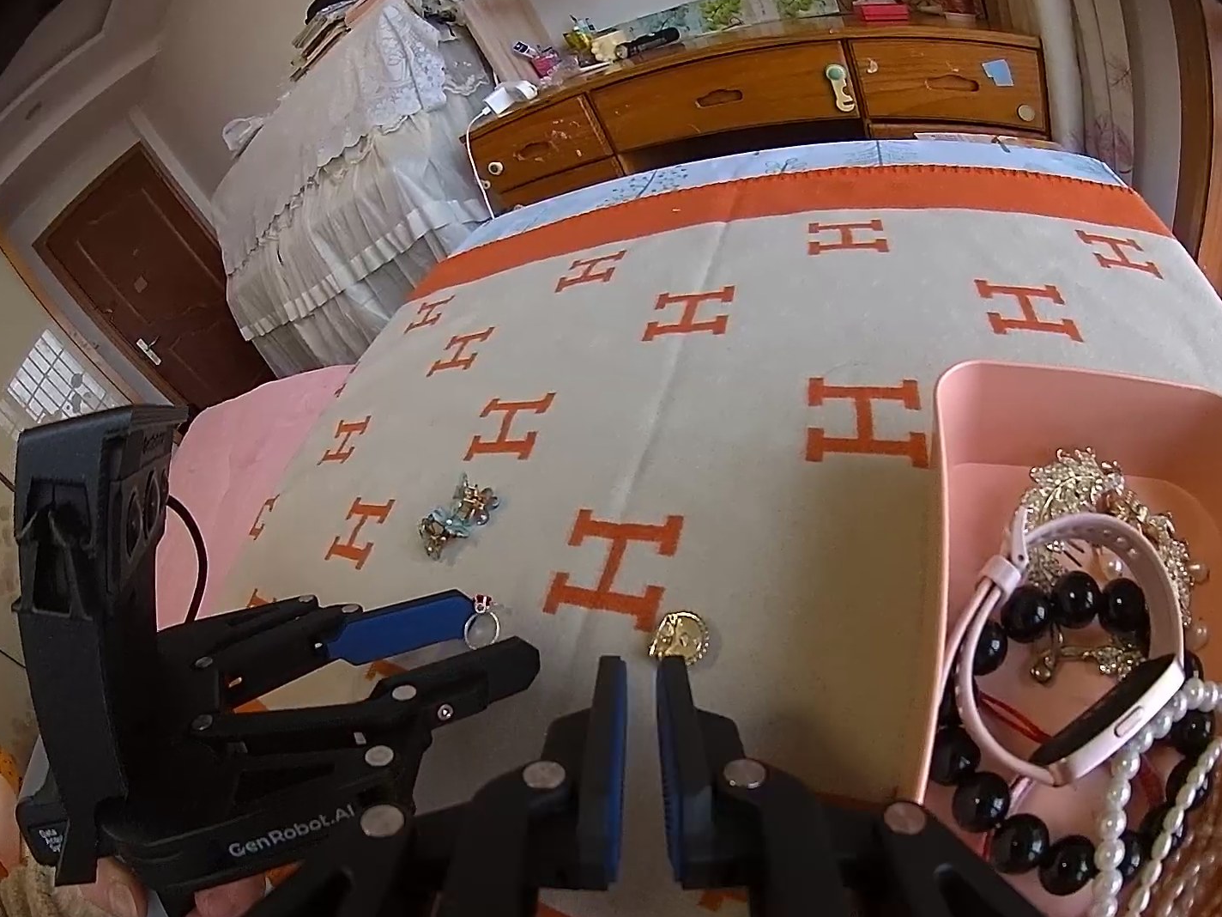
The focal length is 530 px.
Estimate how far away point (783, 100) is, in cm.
64.2
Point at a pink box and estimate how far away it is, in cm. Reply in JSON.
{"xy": [979, 424], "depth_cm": 13.5}
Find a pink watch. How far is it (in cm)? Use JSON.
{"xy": [1067, 629], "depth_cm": 10.6}
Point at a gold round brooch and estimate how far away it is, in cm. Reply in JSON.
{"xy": [680, 635], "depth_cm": 16.4}
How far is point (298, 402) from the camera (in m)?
0.820
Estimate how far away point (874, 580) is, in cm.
14.9
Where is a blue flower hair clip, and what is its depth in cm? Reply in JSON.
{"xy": [457, 515], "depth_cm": 23.2}
